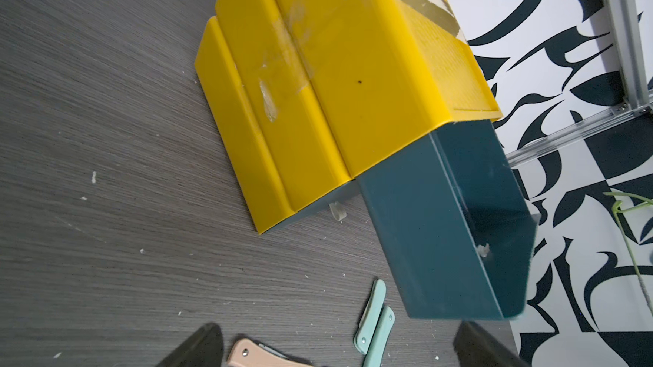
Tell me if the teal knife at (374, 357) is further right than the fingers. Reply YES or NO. YES
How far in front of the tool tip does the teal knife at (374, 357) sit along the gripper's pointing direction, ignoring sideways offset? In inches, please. 5.3
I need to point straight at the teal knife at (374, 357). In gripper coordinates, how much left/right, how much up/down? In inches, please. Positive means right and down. 2.0, 8.9
